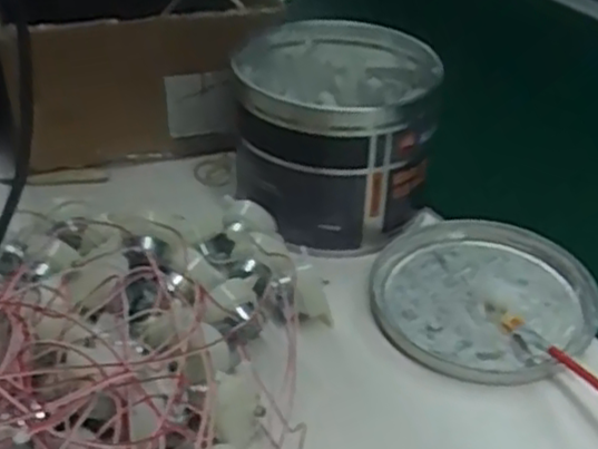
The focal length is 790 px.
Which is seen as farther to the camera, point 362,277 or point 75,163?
point 75,163

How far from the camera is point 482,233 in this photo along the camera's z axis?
1.641ft

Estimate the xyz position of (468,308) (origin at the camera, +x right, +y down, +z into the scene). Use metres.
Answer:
(0.098, 0.048, 0.448)

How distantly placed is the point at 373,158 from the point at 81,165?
206 mm

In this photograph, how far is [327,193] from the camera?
1.520ft

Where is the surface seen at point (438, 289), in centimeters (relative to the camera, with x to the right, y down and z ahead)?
(8.3, 3.8, 46.3)

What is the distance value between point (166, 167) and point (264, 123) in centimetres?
13.0

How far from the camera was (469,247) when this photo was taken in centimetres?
49.7

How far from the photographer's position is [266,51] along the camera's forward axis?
51.9cm

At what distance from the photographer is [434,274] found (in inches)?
18.71

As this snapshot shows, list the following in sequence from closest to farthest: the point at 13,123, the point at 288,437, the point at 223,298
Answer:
the point at 288,437
the point at 223,298
the point at 13,123

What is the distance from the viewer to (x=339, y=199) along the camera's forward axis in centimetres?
46.8

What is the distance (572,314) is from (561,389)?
0.062m

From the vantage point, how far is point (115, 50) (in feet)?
1.731

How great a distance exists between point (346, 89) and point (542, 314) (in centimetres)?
21.5

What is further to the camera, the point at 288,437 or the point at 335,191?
the point at 335,191

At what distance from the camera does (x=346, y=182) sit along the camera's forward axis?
1.505 feet

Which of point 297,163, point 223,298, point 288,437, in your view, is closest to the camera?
point 288,437

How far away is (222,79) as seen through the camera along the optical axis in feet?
1.791

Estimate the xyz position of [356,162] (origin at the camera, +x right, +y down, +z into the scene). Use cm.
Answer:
(3.3, -3.5, 44.8)

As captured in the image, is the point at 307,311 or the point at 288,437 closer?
the point at 288,437

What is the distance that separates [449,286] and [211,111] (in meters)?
0.216
